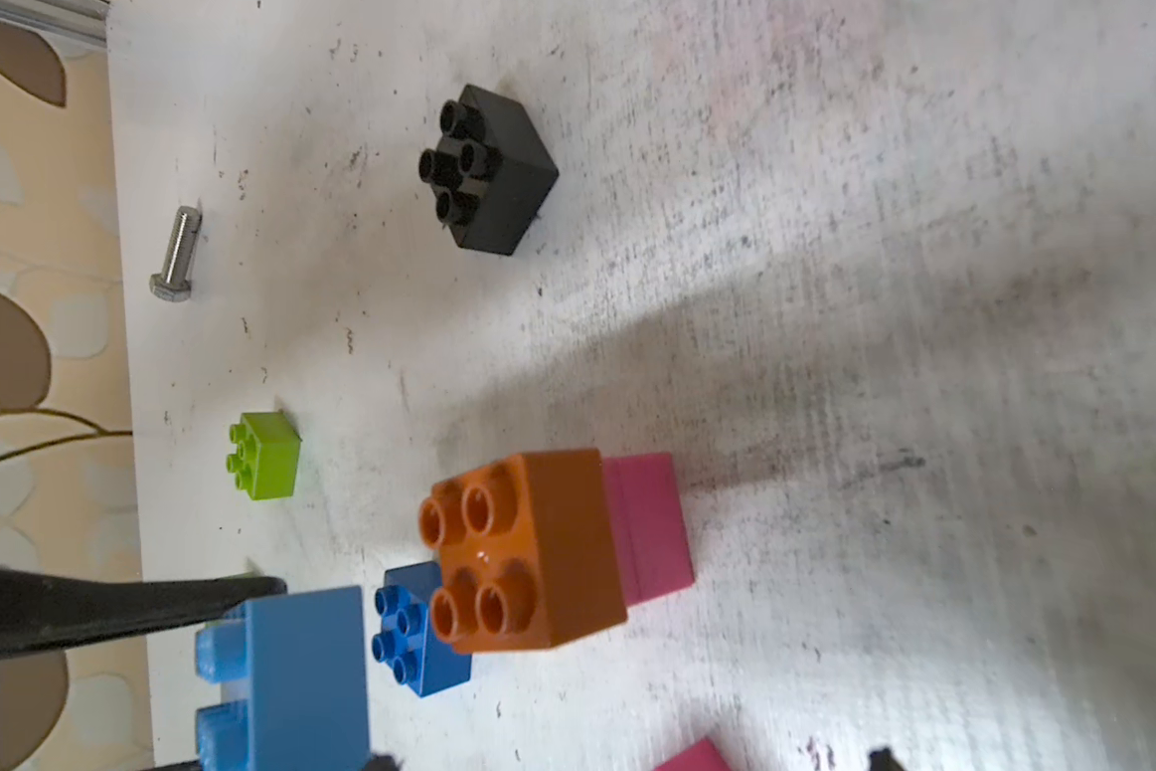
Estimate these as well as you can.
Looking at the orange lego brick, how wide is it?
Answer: 3.5cm
